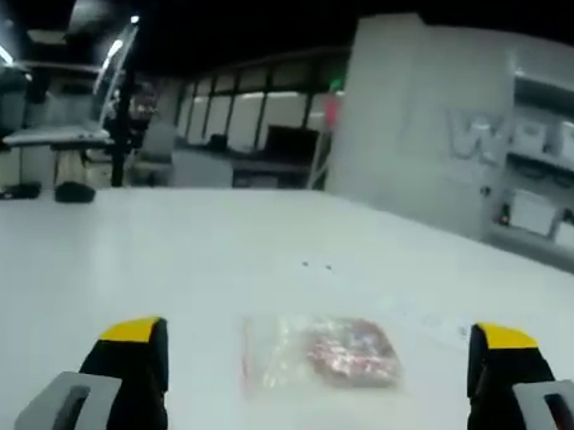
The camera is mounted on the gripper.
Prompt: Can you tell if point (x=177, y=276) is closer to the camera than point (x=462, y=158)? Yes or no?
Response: yes

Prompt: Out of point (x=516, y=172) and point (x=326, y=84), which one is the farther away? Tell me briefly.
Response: Point (x=326, y=84) sits farther back.

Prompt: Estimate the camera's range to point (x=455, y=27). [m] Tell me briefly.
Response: Somewhere near 2.39 metres.

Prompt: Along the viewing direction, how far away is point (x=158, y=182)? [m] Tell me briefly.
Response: 2.89 metres, roughly.

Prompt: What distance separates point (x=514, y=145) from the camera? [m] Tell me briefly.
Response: I'd say 2.12 metres.

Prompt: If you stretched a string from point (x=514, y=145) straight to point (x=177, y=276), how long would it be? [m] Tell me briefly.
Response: About 3.31 metres apart.

